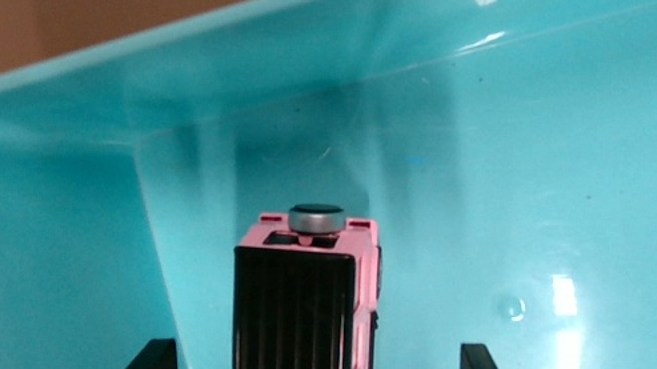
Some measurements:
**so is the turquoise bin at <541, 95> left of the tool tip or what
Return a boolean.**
False

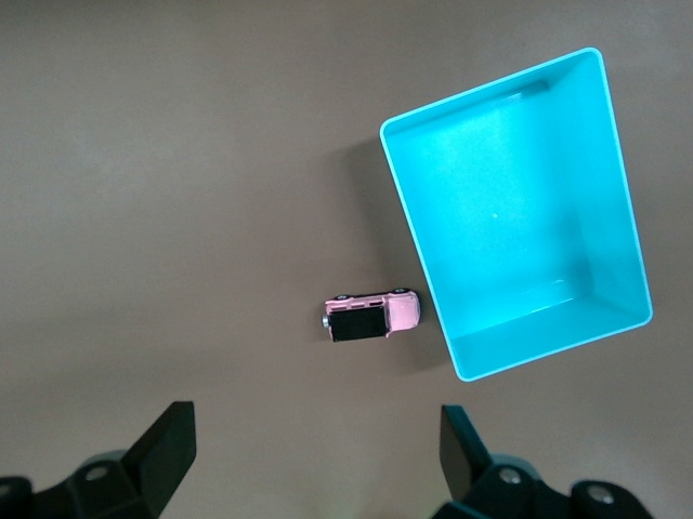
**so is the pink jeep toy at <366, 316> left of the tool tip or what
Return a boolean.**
False

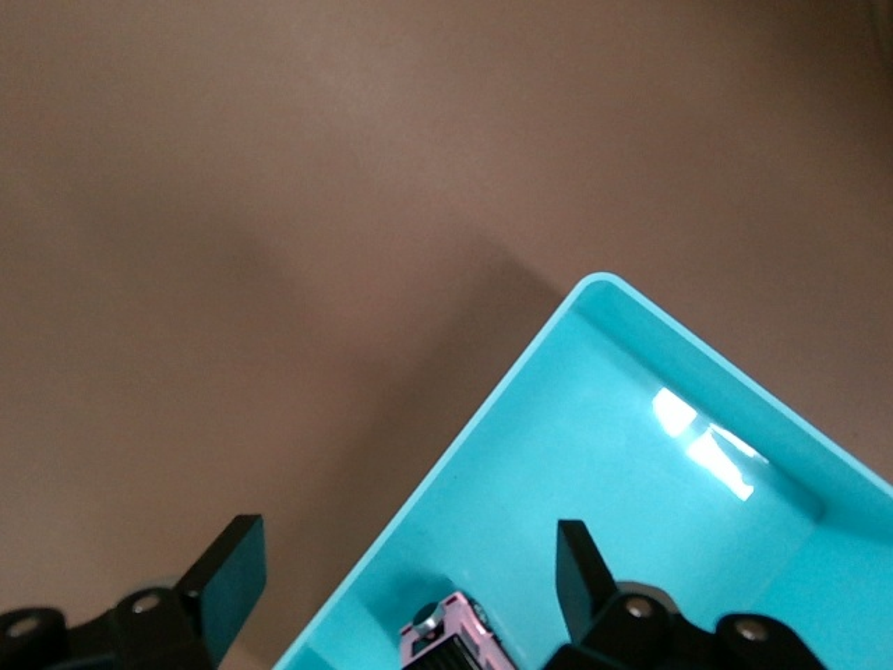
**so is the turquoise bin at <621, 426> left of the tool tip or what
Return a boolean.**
False

